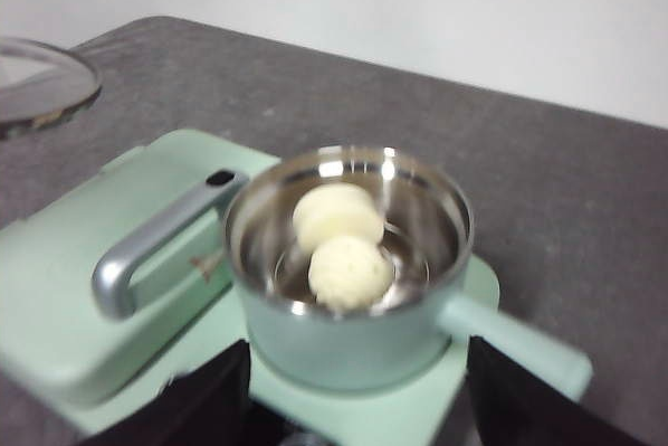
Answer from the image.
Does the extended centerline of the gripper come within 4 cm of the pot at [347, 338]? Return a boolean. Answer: False
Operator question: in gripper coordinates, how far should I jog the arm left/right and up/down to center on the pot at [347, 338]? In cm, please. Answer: Left by 1 cm / down by 8 cm
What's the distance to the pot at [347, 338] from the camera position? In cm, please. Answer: Approximately 27 cm
